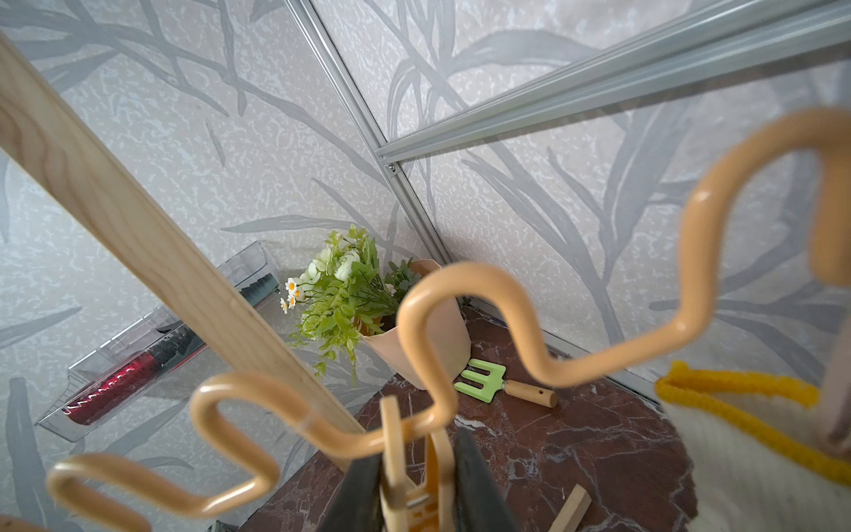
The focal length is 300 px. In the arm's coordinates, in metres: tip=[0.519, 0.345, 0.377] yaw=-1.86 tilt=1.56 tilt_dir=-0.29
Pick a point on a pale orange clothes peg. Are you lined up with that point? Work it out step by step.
Pale orange clothes peg: at (393, 442)
Spot straight below the gripper: (417, 438)
Offset right in the picture ≈ 0.002 m
Offset up in the picture ≈ -0.012 m
Picture right, in the arm's axes = (cos(yaw), sin(yaw)) = (cos(-1.86), sin(-1.86)) = (-0.285, -0.958)
Picture up, in the arm's axes = (-sin(yaw), cos(yaw)) = (0.958, -0.285)
Move = offset right · picture right + offset up · picture up = 0.002 · (-0.285, -0.958) + (-0.012) · (0.958, -0.285) = (-0.012, 0.002) m
Target = tip + move = (0.519, 0.345) + (-0.012, 0.002) = (0.507, 0.347) m
Distance to move = √((-0.012)² + 0.002²) = 0.012 m
Lined up (within 0.02 m)? 0.012 < 0.02, so yes
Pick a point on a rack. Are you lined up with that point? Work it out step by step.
Rack: at (115, 203)
Spot straight below the gripper: (417, 438)
Offset right in the picture ≈ -0.078 m
Offset up in the picture ≈ 0.056 m
Picture right, in the arm's axes = (cos(yaw), sin(yaw)) = (cos(-1.86), sin(-1.86)) = (-0.285, -0.958)
Picture up, in the arm's axes = (-sin(yaw), cos(yaw)) = (0.958, -0.285)
Move = offset right · picture right + offset up · picture up = -0.078 · (-0.285, -0.958) + 0.056 · (0.958, -0.285) = (0.076, 0.059) m
Target = tip + move = (0.519, 0.345) + (0.076, 0.059) = (0.595, 0.404) m
Distance to move = √(0.076² + 0.059²) = 0.096 m
Lined up (within 0.02 m)? 0.096 ≥ 0.02, so no
